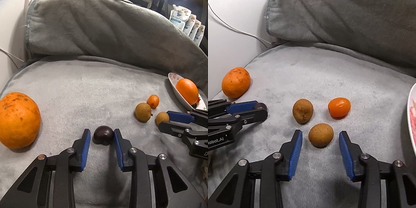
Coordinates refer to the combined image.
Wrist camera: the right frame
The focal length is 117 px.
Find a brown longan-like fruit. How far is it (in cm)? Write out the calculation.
Location: (302, 111)
Endpoints: (296, 101), (309, 120)
Span in pixels = √((309 - 296)² + (120 - 101)²) = 23 px
Real span ≈ 2.8 cm
Distance from the camera = focal length · real span / span in pixels = 117 · 2.8 / 23 = 14.2 cm
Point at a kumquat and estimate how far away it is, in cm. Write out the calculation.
Location: (339, 107)
Endpoints: (328, 111), (350, 104)
Span in pixels = √((350 - 328)² + (111 - 104)²) = 23 px
Real span ≈ 2.8 cm
Distance from the camera = focal length · real span / span in pixels = 117 · 2.8 / 23 = 14.2 cm
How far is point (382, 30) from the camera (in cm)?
15.0
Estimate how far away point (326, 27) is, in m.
0.223
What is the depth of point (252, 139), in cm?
14.0
